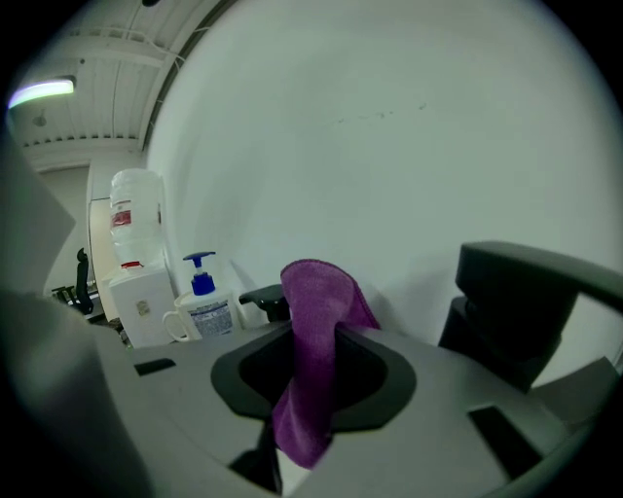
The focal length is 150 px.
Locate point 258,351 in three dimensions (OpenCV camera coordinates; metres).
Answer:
(-0.026, 0.050, 0.060)

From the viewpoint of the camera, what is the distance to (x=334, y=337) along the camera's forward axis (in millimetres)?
88

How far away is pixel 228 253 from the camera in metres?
0.207

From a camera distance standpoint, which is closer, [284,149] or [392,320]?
[392,320]

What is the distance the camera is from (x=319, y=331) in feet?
0.283

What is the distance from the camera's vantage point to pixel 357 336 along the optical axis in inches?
3.06

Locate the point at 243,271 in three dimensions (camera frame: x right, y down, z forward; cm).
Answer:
(-9.7, 3.3, 19.4)

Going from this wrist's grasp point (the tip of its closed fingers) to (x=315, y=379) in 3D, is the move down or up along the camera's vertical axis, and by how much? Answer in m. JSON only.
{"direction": "down", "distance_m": 0.032}

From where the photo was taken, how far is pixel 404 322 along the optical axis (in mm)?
100

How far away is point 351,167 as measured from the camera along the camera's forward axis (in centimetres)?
10.0

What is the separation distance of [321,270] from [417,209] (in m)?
0.079

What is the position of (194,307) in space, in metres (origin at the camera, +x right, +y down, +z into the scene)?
(-0.159, 0.080, 0.158)

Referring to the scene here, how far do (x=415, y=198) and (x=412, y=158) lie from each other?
0.028m

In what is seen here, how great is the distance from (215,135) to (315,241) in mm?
256

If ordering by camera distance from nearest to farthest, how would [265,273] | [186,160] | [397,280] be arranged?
1. [397,280]
2. [265,273]
3. [186,160]

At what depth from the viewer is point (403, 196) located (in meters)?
0.087

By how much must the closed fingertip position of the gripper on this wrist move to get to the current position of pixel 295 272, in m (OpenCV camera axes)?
(-0.006, -0.035, 0.000)

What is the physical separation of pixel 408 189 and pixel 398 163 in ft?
0.062

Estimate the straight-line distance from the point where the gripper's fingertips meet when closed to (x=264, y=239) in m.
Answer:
0.095

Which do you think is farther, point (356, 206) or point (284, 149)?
point (284, 149)

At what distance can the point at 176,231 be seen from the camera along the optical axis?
36.4cm

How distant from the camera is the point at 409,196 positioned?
0.085 metres

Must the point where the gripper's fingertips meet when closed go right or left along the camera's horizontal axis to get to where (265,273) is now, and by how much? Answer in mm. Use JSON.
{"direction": "left", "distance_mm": 50}

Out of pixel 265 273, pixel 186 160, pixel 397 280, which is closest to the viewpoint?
pixel 397 280

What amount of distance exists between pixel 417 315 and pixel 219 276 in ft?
0.952

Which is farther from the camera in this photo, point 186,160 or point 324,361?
point 186,160

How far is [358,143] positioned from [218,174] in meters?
0.207
